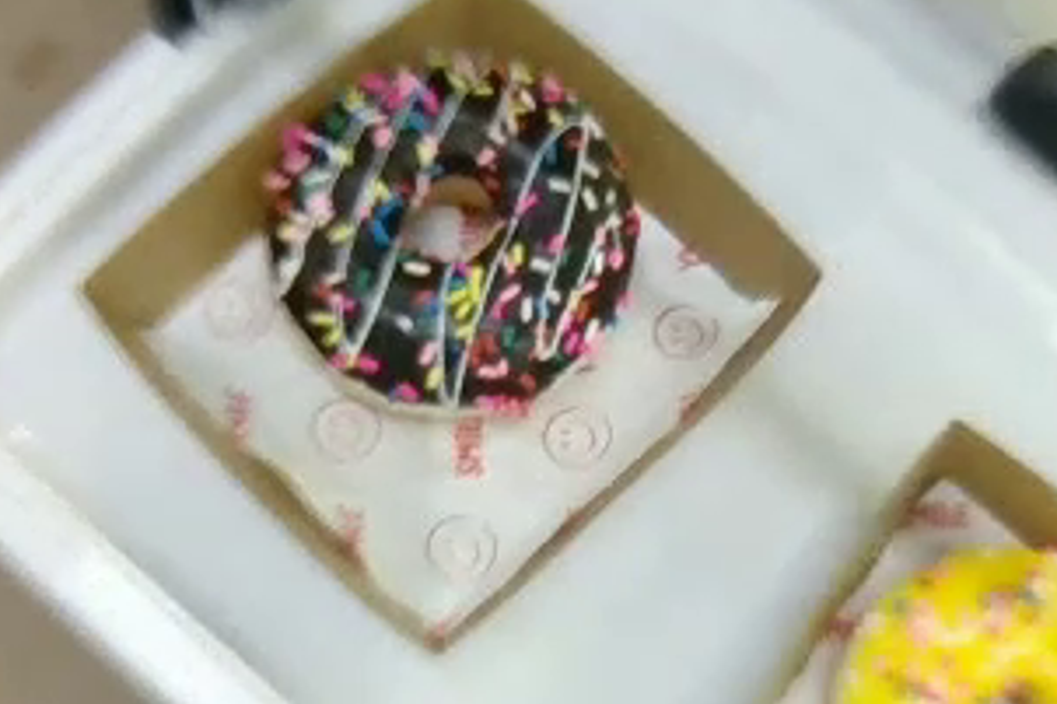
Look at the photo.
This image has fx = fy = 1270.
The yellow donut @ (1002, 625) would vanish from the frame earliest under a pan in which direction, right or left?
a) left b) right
a
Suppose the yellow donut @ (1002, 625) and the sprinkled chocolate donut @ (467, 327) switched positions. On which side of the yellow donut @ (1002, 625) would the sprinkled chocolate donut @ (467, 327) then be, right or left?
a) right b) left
a
